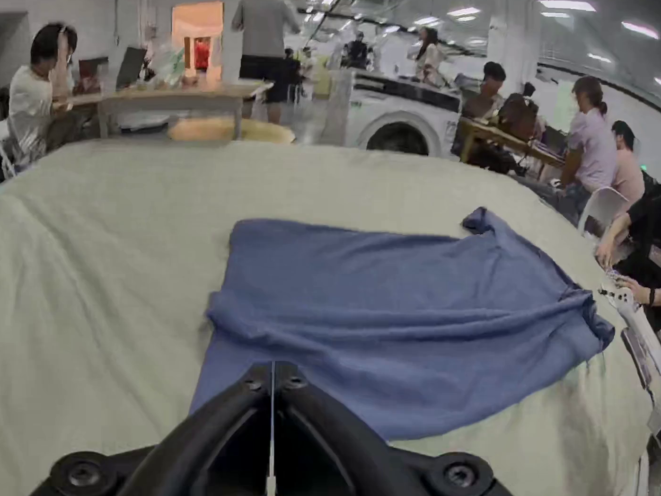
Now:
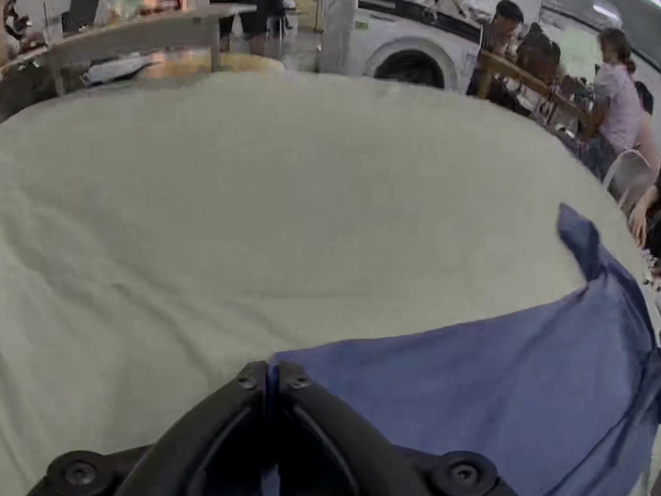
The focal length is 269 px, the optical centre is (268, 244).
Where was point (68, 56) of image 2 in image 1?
[117, 105]
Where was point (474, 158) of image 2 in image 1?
[425, 205]
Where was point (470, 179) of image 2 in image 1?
[415, 217]
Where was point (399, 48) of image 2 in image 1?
[388, 121]
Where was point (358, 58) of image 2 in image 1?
[354, 131]
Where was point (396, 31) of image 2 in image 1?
[386, 107]
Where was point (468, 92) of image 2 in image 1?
[452, 155]
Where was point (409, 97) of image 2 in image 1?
[387, 163]
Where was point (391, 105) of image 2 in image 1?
[368, 169]
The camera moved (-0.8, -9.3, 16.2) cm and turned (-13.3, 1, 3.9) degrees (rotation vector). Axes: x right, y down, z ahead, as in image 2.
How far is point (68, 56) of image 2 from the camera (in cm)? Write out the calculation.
Same point in image 1: (117, 105)
Lens distortion: too large to triangulate
Depth by eye ~ 60.2 cm
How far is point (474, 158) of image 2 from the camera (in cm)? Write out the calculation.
Same point in image 1: (425, 205)
Lens distortion: too large to triangulate
Depth by eye ~ 35.5 cm
